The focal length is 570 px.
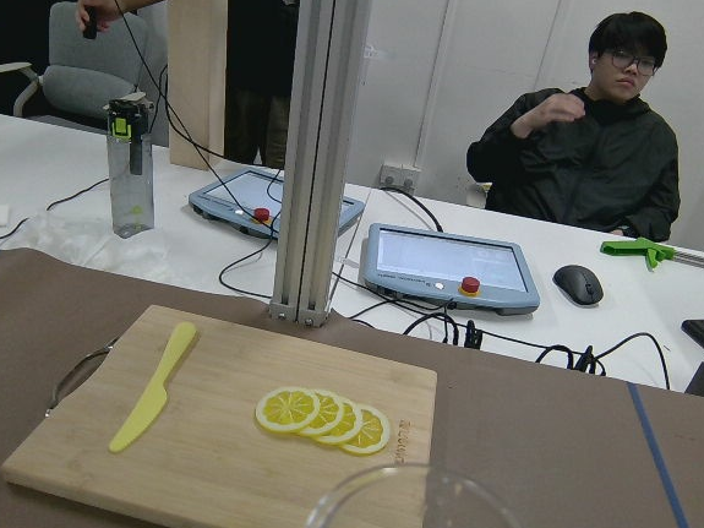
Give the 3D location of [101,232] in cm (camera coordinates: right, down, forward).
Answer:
(-39.7, -5.0, 90.2)

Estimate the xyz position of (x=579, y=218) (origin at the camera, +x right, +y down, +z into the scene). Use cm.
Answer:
(63.7, -12.7, 157.3)

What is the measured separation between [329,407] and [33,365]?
0.295 m

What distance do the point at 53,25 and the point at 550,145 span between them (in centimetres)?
200.7

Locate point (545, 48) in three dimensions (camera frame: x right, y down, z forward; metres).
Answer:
(0.790, -0.880, 2.293)

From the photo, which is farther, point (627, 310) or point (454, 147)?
point (454, 147)

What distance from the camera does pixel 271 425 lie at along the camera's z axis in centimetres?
50.9

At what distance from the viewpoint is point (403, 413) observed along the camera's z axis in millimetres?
552

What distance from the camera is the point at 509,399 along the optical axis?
24.13 inches

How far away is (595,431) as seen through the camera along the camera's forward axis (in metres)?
0.590

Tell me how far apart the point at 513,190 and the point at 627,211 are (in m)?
0.321

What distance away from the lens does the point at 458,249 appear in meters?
1.071

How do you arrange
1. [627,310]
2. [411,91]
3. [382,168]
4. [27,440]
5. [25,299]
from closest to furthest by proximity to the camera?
[27,440]
[25,299]
[627,310]
[411,91]
[382,168]

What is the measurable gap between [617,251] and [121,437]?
1081mm

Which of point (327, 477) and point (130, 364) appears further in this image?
point (130, 364)

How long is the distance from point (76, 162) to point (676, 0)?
7.219 ft

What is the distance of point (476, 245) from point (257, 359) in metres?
0.624

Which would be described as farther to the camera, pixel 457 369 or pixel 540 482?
pixel 457 369

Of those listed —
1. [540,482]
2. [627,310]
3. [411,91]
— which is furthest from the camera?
[411,91]

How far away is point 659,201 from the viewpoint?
5.360 feet

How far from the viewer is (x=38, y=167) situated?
119.8 cm

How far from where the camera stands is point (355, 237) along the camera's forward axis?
1128 millimetres

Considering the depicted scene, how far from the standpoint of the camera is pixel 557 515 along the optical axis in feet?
1.621
